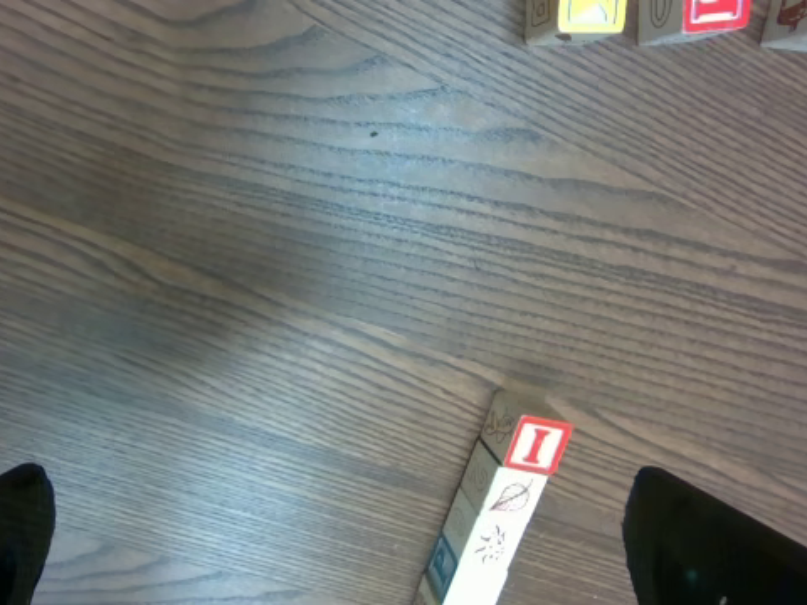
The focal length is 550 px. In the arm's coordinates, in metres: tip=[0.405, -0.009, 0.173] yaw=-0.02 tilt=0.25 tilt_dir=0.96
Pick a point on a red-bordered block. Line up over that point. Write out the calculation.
Red-bordered block: pixel (540, 437)
Going straight down, the gripper lands at: (277, 283)
Error right in the image ~ 0.130 m
Error up in the image ~ -0.075 m
Image right, in the arm's axes = (cos(yaw), sin(yaw)) = (cos(-0.02), sin(-0.02)) = (1.000, -0.020)
Image up, in the arm's axes = (-sin(yaw), cos(yaw)) = (0.020, 1.000)
Move = error right * image right + error up * image up = 0.130 * (1.000, -0.020) + (-0.075) * (0.020, 1.000) = (0.129, -0.078) m
Goal = tip + move = (0.405, -0.009) + (0.129, -0.078) = (0.534, -0.087) m
Length of the move = sqrt(0.129**2 + (-0.078)**2) = 0.151 m
Lined up to begin with (within 0.02 m)? 0.151 >= 0.02, so no
